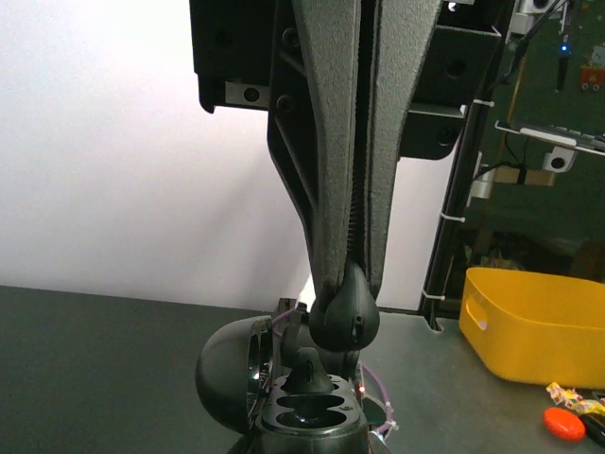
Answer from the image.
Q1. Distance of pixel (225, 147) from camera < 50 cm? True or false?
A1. False.

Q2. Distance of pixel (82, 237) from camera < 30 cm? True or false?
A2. False.

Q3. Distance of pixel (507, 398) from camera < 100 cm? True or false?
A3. True.

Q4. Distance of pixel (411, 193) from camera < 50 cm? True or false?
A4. False.

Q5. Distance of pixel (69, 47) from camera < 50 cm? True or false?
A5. False.

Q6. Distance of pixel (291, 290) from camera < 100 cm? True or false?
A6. True.

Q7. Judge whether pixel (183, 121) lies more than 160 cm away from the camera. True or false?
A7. False.

